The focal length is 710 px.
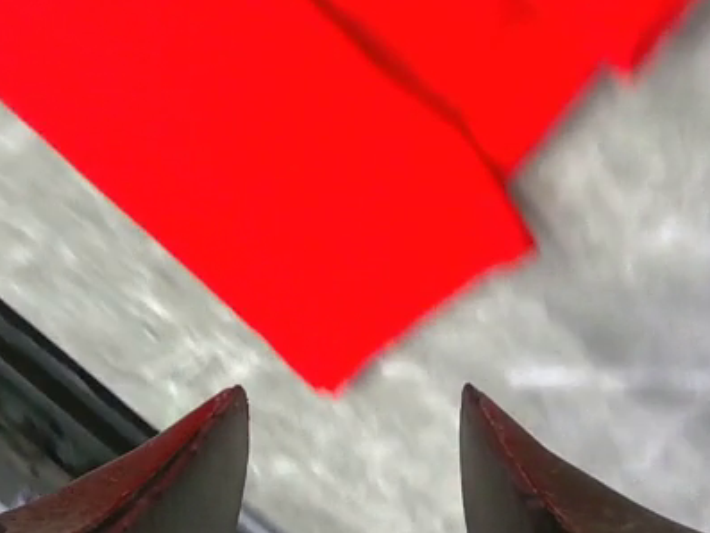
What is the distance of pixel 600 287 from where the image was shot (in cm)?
19.7

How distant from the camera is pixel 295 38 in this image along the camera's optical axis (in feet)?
0.650

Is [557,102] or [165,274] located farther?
[165,274]

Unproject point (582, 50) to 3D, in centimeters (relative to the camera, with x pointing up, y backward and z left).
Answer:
(5.2, -17.2, -5.5)

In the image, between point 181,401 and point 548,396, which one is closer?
point 548,396

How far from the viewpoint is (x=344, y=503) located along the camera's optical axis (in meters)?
0.278

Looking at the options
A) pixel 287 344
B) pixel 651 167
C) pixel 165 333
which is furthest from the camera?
pixel 165 333

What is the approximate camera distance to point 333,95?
20.1cm

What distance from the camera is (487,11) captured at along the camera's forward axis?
17.6 centimetres

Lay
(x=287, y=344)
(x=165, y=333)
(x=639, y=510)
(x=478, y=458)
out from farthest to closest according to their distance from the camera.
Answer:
(x=165, y=333), (x=287, y=344), (x=478, y=458), (x=639, y=510)

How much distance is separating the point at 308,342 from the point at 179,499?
0.486 ft

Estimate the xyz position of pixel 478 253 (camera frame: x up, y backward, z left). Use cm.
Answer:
(0.4, -20.5, -3.6)

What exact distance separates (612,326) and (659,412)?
0.033 m

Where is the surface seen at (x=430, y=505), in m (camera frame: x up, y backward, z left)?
(-0.091, -0.261, -0.029)

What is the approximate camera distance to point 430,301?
0.219 m

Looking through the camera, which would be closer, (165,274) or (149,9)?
(149,9)

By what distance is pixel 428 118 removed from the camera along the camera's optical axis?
0.636ft

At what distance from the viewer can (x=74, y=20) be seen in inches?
8.77

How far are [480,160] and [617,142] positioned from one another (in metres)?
0.036

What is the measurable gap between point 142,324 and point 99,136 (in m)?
0.075

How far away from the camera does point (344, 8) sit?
19.0 centimetres

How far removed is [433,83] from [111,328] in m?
0.167
